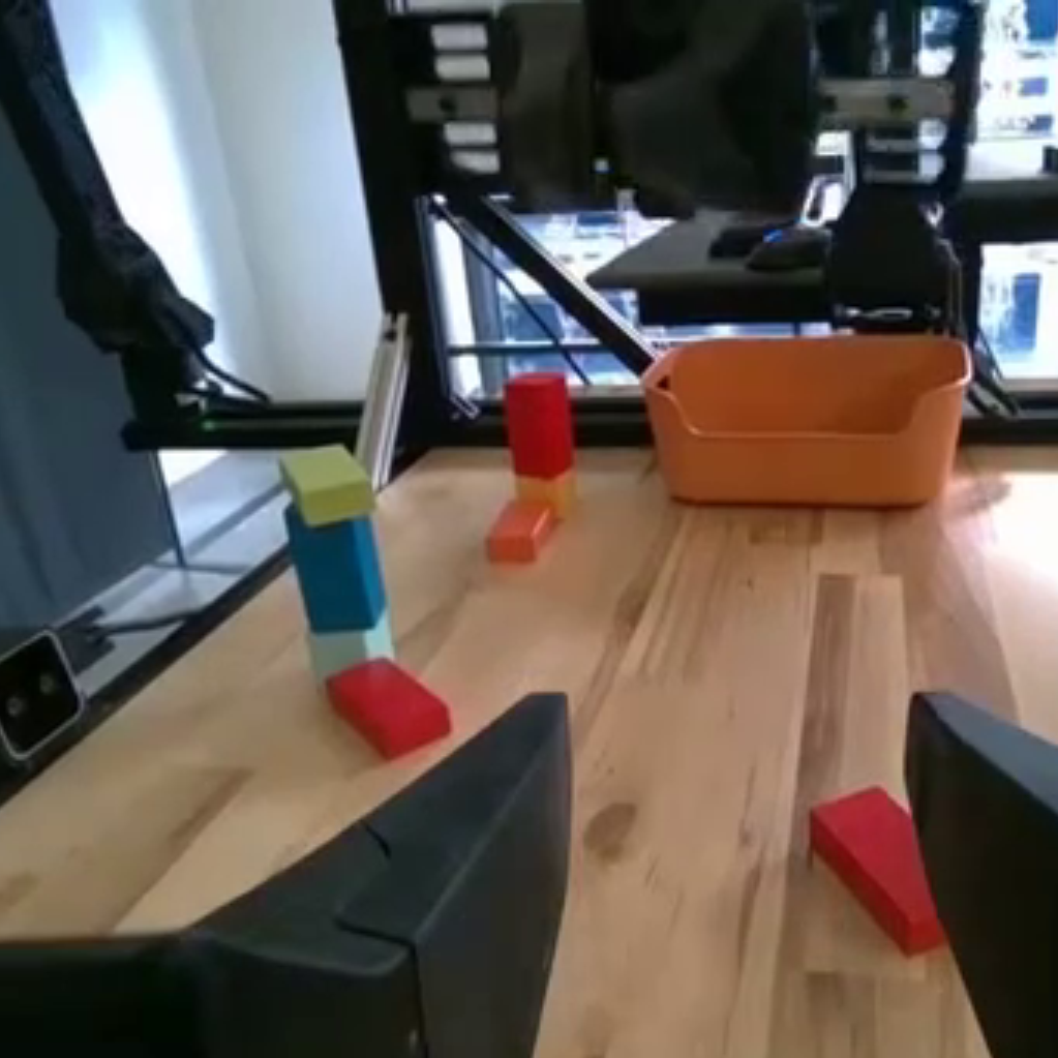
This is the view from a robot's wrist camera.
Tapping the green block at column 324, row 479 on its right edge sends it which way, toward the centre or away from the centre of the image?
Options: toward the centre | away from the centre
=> away from the centre
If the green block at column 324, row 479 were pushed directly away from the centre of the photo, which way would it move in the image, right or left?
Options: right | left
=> left
